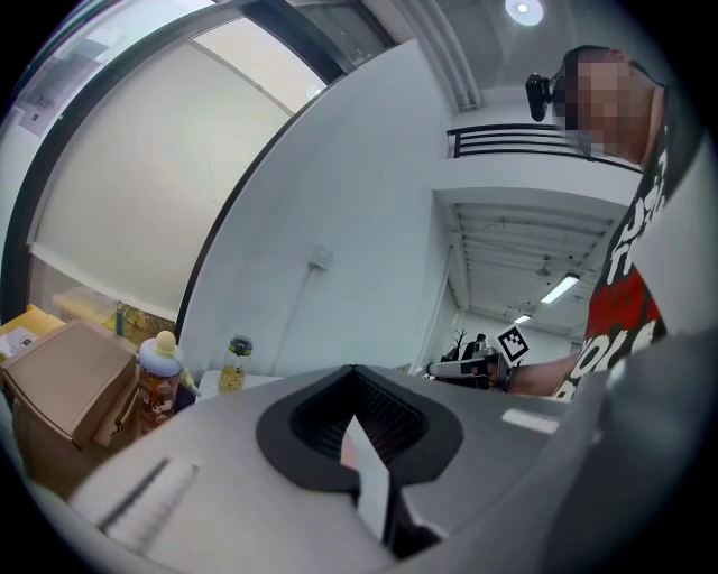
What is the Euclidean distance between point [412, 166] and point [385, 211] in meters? Estimated: 0.540 m.
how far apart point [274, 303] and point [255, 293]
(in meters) ~0.081 m
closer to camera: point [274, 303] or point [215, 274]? Point [215, 274] is closer to the camera.
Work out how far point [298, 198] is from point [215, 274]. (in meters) ~0.372 m
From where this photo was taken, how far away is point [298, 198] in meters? Depth: 0.554 m.
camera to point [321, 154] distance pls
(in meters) About 0.568 m from the camera.
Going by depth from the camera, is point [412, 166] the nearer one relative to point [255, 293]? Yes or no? No.
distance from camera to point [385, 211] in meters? Close to 0.943 m.
